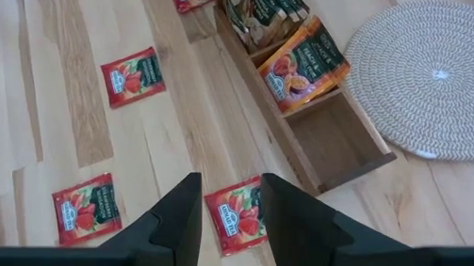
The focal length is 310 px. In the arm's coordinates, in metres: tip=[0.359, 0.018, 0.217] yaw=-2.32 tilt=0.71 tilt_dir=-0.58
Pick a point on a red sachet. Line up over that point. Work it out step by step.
Red sachet: pixel (234, 203)
Spot straight below the gripper: (243, 220)
Gap right in the picture ≈ -0.009 m
Gap up in the picture ≈ 0.017 m
Picture right, in the arm's axes = (cos(yaw), sin(yaw)) = (cos(-2.32), sin(-2.32)) = (-0.681, -0.732)
Picture up, in the arm's axes = (-sin(yaw), cos(yaw)) = (0.732, -0.681)
Move = gap right × picture right + gap up × picture up = -0.009 × (-0.681, -0.732) + 0.017 × (0.732, -0.681) = (0.019, -0.005) m
Target = tip + move = (0.359, 0.018) + (0.019, -0.005) = (0.378, 0.013) m
Distance to move = √(0.019² + (-0.005)²) = 0.01965 m
Already lined up (within 0.02 m)? 0.01965 < 0.02, so yes
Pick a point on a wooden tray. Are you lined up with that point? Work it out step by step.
Wooden tray: pixel (328, 138)
Spot straight below the gripper: (243, 220)
Gap right in the picture ≈ 0.094 m
Gap up in the picture ≈ 0.084 m
Picture right, in the arm's axes = (cos(yaw), sin(yaw)) = (cos(-2.32), sin(-2.32)) = (-0.681, -0.732)
Picture up, in the arm's axes = (-sin(yaw), cos(yaw)) = (0.732, -0.681)
Move = gap right × picture right + gap up × picture up = 0.094 × (-0.681, -0.732) + 0.084 × (0.732, -0.681) = (-0.003, -0.126) m
Target = tip + move = (0.359, 0.018) + (-0.003, -0.126) = (0.356, -0.108) m
Distance to move = √((-0.003)² + (-0.126)²) = 0.126 m
Lined up (within 0.02 m)? 0.126 ≥ 0.02, so no
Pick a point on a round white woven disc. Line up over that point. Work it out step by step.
Round white woven disc: pixel (424, 52)
Spot straight below the gripper: (243, 220)
Gap right in the picture ≈ 0.212 m
Gap up in the picture ≈ 0.181 m
Picture right, in the arm's axes = (cos(yaw), sin(yaw)) = (cos(-2.32), sin(-2.32)) = (-0.681, -0.732)
Picture up, in the arm's axes = (-sin(yaw), cos(yaw)) = (0.732, -0.681)
Move = gap right × picture right + gap up × picture up = 0.212 × (-0.681, -0.732) + 0.181 × (0.732, -0.681) = (-0.012, -0.278) m
Target = tip + move = (0.359, 0.018) + (-0.012, -0.278) = (0.347, -0.260) m
Distance to move = √((-0.012)² + (-0.278)²) = 0.278 m
Already lined up (within 0.02 m)? 0.278 ≥ 0.02, so no
